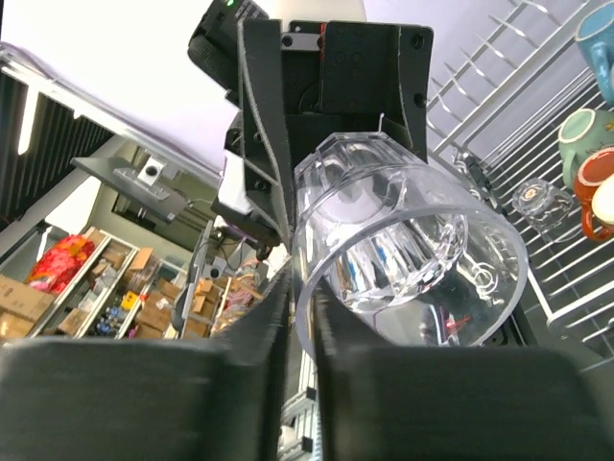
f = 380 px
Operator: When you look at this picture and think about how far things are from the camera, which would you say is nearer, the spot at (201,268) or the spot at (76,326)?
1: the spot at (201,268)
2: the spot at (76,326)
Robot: 1: the spot at (201,268)
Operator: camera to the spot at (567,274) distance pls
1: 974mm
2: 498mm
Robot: 2: 498mm
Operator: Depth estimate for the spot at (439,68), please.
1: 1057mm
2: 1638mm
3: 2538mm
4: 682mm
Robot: 4: 682mm
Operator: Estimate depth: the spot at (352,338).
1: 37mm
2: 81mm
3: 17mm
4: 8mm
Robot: 2: 81mm
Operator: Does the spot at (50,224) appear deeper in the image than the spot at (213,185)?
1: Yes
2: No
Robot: 1: Yes
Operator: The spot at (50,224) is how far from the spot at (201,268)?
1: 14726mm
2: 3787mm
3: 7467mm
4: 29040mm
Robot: 2: 3787mm
